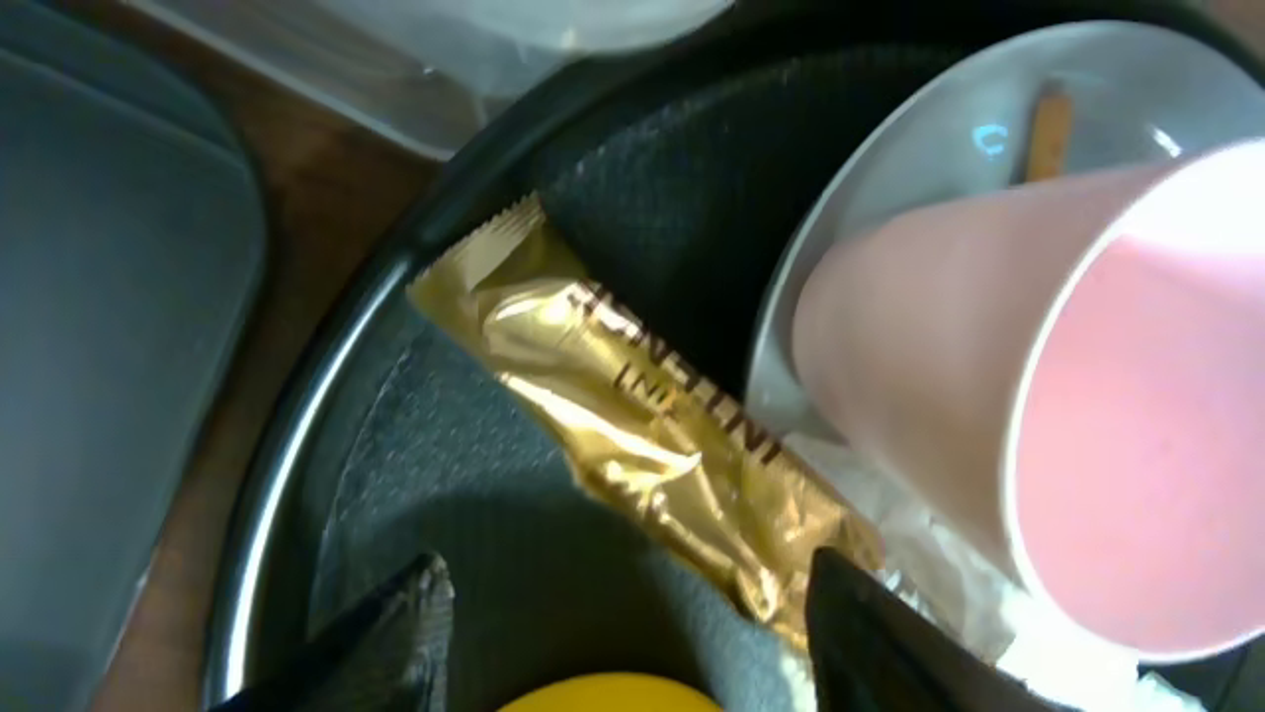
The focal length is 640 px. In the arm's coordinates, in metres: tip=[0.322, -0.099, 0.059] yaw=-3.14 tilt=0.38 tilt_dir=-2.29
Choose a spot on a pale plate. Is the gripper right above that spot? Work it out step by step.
Pale plate: pixel (929, 180)
Where the gripper would land: (576, 479)
Gap right in the image ≈ 0.097 m
Gap up in the image ≈ 0.067 m
Image right, in the arm's axes = (cos(yaw), sin(yaw)) = (cos(-3.14), sin(-3.14)) = (-1.000, -0.002)
Image up, in the arm's axes = (-sin(yaw), cos(yaw)) = (0.002, -1.000)
Move = gap right × image right + gap up × image up = 0.097 × (-1.000, -0.002) + 0.067 × (0.002, -1.000) = (-0.097, -0.067) m
New position = tip + move = (0.322, -0.099) + (-0.097, -0.067) = (0.225, -0.166) m
Length of the move = √((-0.097)² + (-0.067)²) = 0.118 m
Lined up (within 0.02 m)? 0.118 ≥ 0.02, so no
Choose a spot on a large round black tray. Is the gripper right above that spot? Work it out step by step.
Large round black tray: pixel (299, 455)
Where the gripper would land: (576, 479)
Gap right in the image ≈ -0.055 m
Gap up in the image ≈ 0.007 m
Image right, in the arm's axes = (cos(yaw), sin(yaw)) = (cos(-3.14), sin(-3.14)) = (-1.000, -0.002)
Image up, in the arm's axes = (-sin(yaw), cos(yaw)) = (0.002, -1.000)
Move = gap right × image right + gap up × image up = -0.055 × (-1.000, -0.002) + 0.007 × (0.002, -1.000) = (0.055, -0.007) m
New position = tip + move = (0.322, -0.099) + (0.055, -0.007) = (0.377, -0.106) m
Length of the move = √(0.055² + (-0.007)²) = 0.055 m
Lined up (within 0.02 m)? 0.055 ≥ 0.02, so no
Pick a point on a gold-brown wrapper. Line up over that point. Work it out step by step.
Gold-brown wrapper: pixel (653, 424)
Where the gripper would land: (576, 479)
Gap right in the image ≈ 0.015 m
Gap up in the image ≈ 0.013 m
Image right, in the arm's axes = (cos(yaw), sin(yaw)) = (cos(-3.14), sin(-3.14)) = (-1.000, -0.002)
Image up, in the arm's axes = (-sin(yaw), cos(yaw)) = (0.002, -1.000)
Move = gap right × image right + gap up × image up = 0.015 × (-1.000, -0.002) + 0.013 × (0.002, -1.000) = (-0.015, -0.013) m
New position = tip + move = (0.322, -0.099) + (-0.015, -0.013) = (0.307, -0.112) m
Length of the move = √((-0.015)² + (-0.013)²) = 0.01985 m
Lined up already (within 0.02 m)? 0.01985 < 0.02, so yes
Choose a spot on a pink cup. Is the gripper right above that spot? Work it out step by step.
Pink cup: pixel (1048, 418)
Where the gripper would land: (576, 479)
Gap right in the image ≈ 0.091 m
Gap up in the image ≈ 0.016 m
Image right, in the arm's axes = (cos(yaw), sin(yaw)) = (cos(-3.14), sin(-3.14)) = (-1.000, -0.002)
Image up, in the arm's axes = (-sin(yaw), cos(yaw)) = (0.002, -1.000)
Move = gap right × image right + gap up × image up = 0.091 × (-1.000, -0.002) + 0.016 × (0.002, -1.000) = (-0.091, -0.016) m
New position = tip + move = (0.322, -0.099) + (-0.091, -0.016) = (0.231, -0.115) m
Length of the move = √((-0.091)² + (-0.016)²) = 0.092 m
Lined up (within 0.02 m)? 0.092 ≥ 0.02, so no
